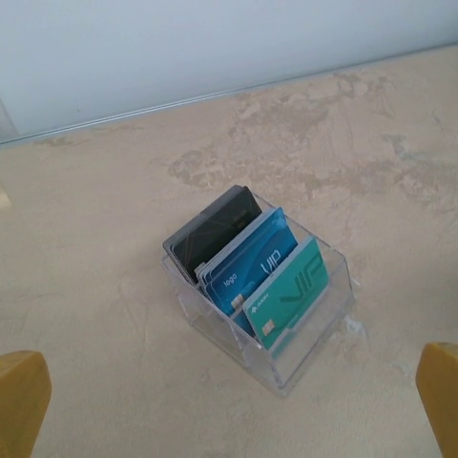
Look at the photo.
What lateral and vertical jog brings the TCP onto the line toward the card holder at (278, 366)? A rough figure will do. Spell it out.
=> thirty-five millimetres to the right / one hundred thirty-two millimetres down
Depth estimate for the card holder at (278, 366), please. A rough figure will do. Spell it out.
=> two hundred sixty-one millimetres
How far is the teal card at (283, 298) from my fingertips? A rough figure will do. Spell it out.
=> one hundred eighty-seven millimetres
